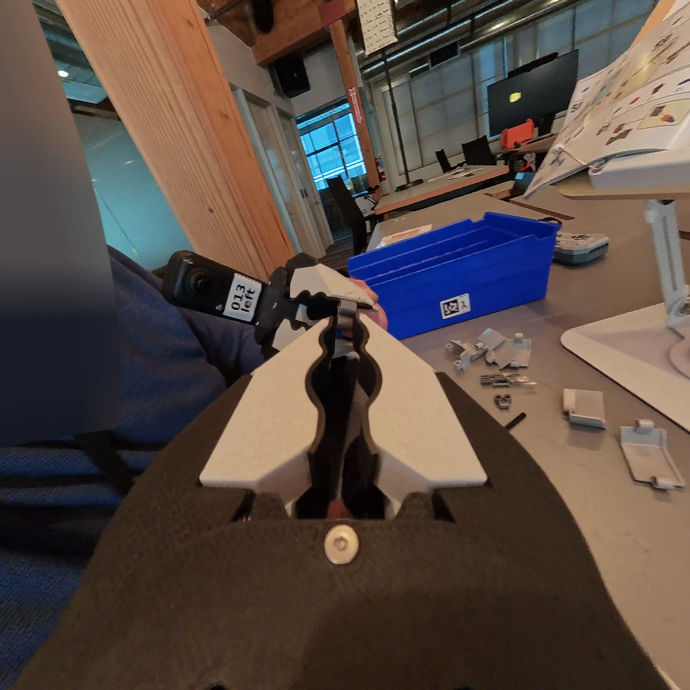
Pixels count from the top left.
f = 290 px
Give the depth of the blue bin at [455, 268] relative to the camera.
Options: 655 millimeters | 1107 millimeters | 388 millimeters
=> 388 millimeters
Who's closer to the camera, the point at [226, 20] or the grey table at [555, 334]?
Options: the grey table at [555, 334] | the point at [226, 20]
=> the grey table at [555, 334]
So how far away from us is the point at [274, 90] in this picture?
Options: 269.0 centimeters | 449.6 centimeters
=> 449.6 centimeters
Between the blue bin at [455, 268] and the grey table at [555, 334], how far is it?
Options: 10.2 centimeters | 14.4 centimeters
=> 14.4 centimeters
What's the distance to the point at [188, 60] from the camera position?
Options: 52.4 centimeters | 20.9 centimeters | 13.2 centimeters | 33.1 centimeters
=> 52.4 centimeters
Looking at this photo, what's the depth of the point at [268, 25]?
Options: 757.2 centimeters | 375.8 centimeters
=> 375.8 centimeters
